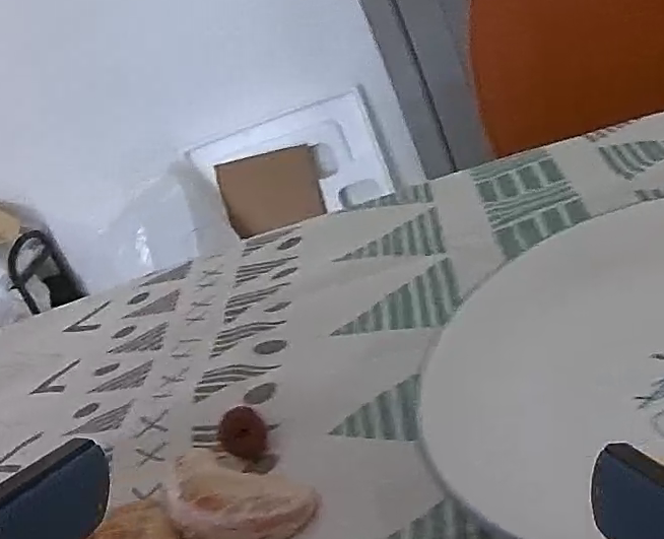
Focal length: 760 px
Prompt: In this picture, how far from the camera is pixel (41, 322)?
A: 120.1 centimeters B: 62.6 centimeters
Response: B: 62.6 centimeters

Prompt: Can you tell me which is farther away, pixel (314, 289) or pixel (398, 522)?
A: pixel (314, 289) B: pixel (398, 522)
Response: A: pixel (314, 289)

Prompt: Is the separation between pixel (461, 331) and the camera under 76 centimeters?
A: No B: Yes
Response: B: Yes

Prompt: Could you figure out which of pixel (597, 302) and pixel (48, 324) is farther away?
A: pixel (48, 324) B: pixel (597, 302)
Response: A: pixel (48, 324)

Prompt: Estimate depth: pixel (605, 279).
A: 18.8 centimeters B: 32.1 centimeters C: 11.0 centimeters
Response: B: 32.1 centimeters

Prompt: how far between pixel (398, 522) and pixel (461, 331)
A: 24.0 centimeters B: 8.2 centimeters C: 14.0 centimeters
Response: B: 8.2 centimeters

